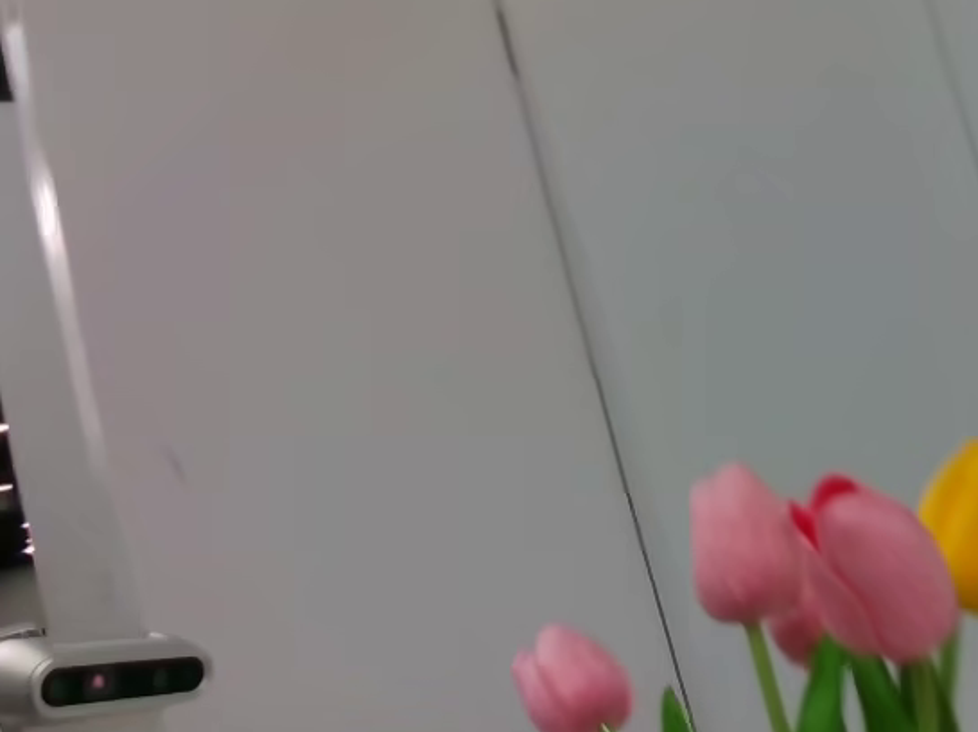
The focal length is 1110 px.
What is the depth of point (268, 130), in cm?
83.7
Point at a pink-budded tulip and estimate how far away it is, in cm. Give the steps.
Pixel: (571, 684)
Edge pixels: (533, 652), (607, 725)
Size in pixels = sqrt((607 - 533)^2 + (725 - 652)^2) = 104 px
Physical size: about 3.7 cm
Depth = focal length * physical size / size in pixels = 1110 * 3.7 / 104 = 39.5 cm
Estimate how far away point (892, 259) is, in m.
0.747
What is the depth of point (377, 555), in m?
0.827
